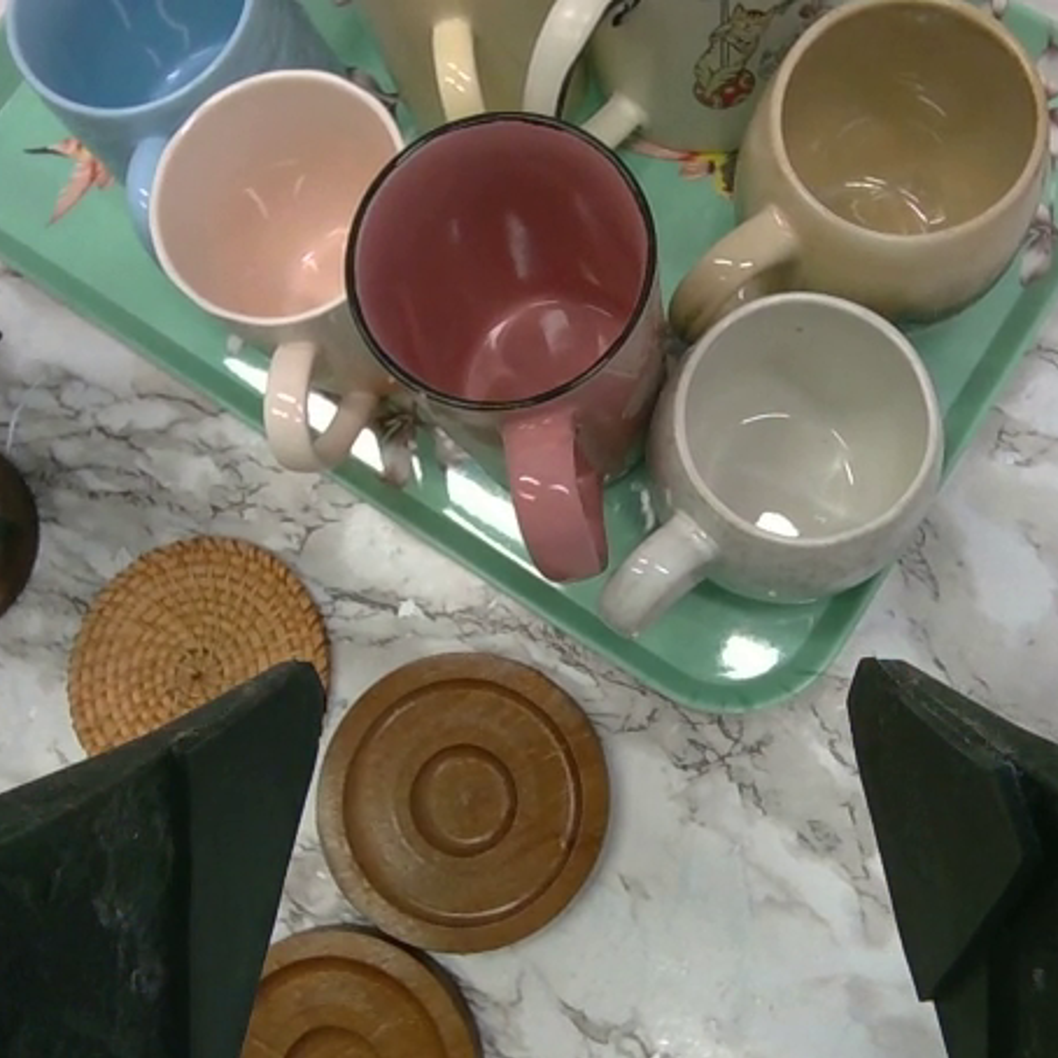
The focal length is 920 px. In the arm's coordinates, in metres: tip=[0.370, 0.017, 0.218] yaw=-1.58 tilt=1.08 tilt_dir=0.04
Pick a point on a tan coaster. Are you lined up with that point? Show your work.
Tan coaster: pixel (360, 1031)
Going straight down, the gripper lands at: (644, 715)
Gap right in the picture ≈ -0.105 m
Gap up in the picture ≈ -0.113 m
Picture right, in the arm's axes = (cos(yaw), sin(yaw)) = (cos(-1.58), sin(-1.58)) = (-0.009, -1.000)
Picture up, in the arm's axes = (-sin(yaw), cos(yaw)) = (1.000, -0.009)
Move = gap right × picture right + gap up × picture up = -0.105 × (-0.009, -1.000) + (-0.113) × (1.000, -0.009) = (-0.112, 0.106) m
Goal = tip + move = (0.370, 0.017) + (-0.112, 0.106) = (0.258, 0.123) m
Length of the move = √((-0.112)² + 0.106²) = 0.154 m
Lined up (within 0.02 m)? 0.154 ≥ 0.02, so no
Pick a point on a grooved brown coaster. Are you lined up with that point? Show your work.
Grooved brown coaster: pixel (464, 770)
Going straight down, the gripper lands at: (644, 715)
Gap right in the picture ≈ -0.067 m
Gap up in the picture ≈ -0.020 m
Picture right, in the arm's axes = (cos(yaw), sin(yaw)) = (cos(-1.58), sin(-1.58)) = (-0.009, -1.000)
Picture up, in the arm's axes = (-sin(yaw), cos(yaw)) = (1.000, -0.009)
Move = gap right × picture right + gap up × picture up = -0.067 × (-0.009, -1.000) + (-0.020) × (1.000, -0.009) = (-0.019, 0.067) m
Goal = tip + move = (0.370, 0.017) + (-0.019, 0.067) = (0.351, 0.084) m
Length of the move = √((-0.019)² + 0.067²) = 0.070 m
Lined up (within 0.02 m)? 0.070 ≥ 0.02, so no
